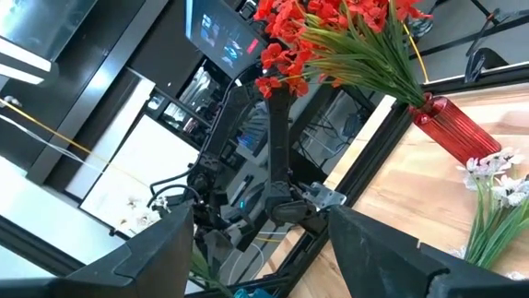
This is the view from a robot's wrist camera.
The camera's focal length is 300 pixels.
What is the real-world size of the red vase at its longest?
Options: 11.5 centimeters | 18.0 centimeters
11.5 centimeters
